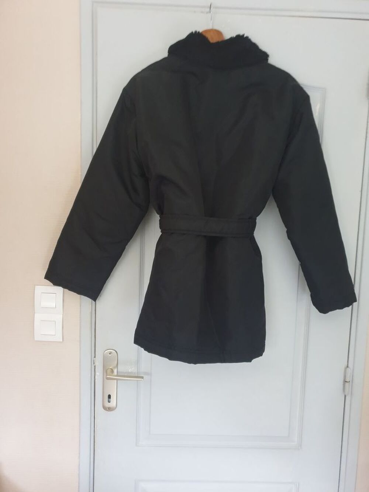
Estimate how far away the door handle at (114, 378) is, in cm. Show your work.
Endpoints: (112, 349), (112, 411)
Physical size ≈ 17.4 cm
Apparent size = 411 − 349 = 62 px
Focal length ≈ 370 px
Distance from the camera = focal length × physical size / apparent size = 370 × 17.4 / 62 = 103.8 cm
